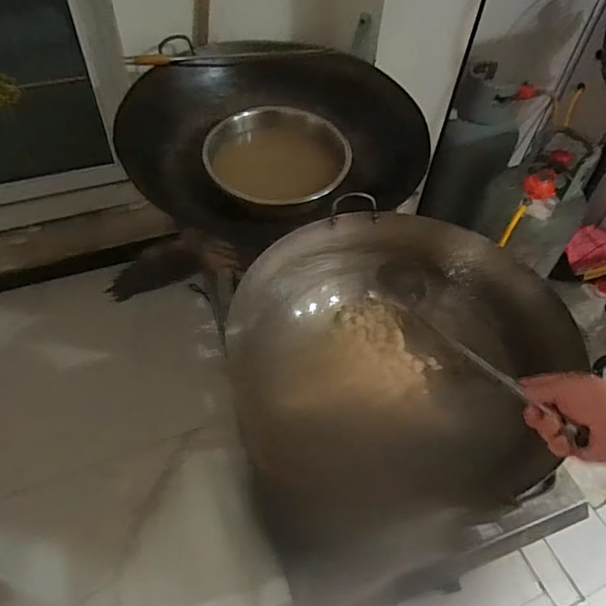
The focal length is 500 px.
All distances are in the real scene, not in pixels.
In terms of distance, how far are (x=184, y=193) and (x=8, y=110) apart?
68.0 cm

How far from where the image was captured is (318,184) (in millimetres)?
1370

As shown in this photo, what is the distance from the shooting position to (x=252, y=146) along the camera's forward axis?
4.359ft

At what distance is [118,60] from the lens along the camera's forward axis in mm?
1452

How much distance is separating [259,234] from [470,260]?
23.90 inches

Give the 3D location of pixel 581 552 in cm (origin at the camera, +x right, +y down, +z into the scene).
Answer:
(80.8, 72.5, 145.0)

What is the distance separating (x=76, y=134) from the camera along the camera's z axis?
5.503 ft

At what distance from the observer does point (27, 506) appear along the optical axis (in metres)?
1.40

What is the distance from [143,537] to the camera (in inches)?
56.76

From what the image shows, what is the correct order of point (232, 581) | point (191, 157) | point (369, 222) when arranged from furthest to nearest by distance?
1. point (232, 581)
2. point (191, 157)
3. point (369, 222)

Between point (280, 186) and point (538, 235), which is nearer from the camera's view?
point (280, 186)

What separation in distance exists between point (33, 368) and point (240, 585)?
1.06 metres

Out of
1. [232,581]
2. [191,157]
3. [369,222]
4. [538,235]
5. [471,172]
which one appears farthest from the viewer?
[471,172]

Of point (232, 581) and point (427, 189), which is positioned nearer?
point (232, 581)

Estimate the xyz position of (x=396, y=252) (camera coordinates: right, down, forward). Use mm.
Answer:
(195, -104, 1036)

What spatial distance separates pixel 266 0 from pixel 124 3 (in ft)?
1.31

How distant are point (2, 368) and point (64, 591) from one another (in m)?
0.80

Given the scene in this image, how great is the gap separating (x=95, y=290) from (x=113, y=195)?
37.4 cm

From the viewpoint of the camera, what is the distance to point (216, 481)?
1.60 meters

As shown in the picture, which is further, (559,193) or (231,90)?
(559,193)

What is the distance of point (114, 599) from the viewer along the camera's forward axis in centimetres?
135.8

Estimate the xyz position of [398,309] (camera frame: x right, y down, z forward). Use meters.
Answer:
(0.194, 0.013, 1.014)

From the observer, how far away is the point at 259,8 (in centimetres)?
144.7
